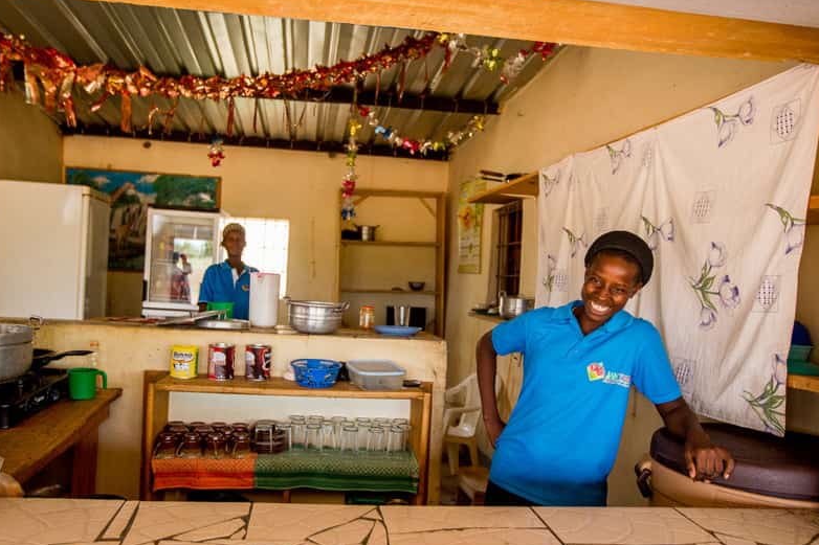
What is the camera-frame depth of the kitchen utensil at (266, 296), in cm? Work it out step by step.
Edge pixels: (266, 272), (263, 328)
True size across the line of sight ≈ 30.7 cm
Size in the image = sqrt((266 - 263)^2 + (328 - 272)^2) = 56 px
Focal length ≈ 570 px
Distance = focal length * true size / size in the image = 570 * 30.7 / 56 = 312.5 cm
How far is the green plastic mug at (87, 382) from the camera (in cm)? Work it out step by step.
Edge pixels: (67, 383), (106, 383)
True size across the line of sight ≈ 18.5 cm
Size in the image = 106 - 67 = 39 px
Distance = focal length * true size / size in the image = 570 * 18.5 / 39 = 270.4 cm
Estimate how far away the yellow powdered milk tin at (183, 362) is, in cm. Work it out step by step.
Edge pixels: (183, 345), (183, 379)
True size across the line of sight ≈ 16.9 cm
Size in the image = 379 - 345 = 34 px
Distance = focal length * true size / size in the image = 570 * 16.9 / 34 = 283.3 cm
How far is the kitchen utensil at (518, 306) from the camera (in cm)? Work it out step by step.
Edge pixels: (498, 307), (534, 306)
True size across the line of sight ≈ 23.5 cm
Size in the image = sqrt((534 - 498)^2 + (307 - 306)^2) = 36 px
Distance = focal length * true size / size in the image = 570 * 23.5 / 36 = 372.1 cm
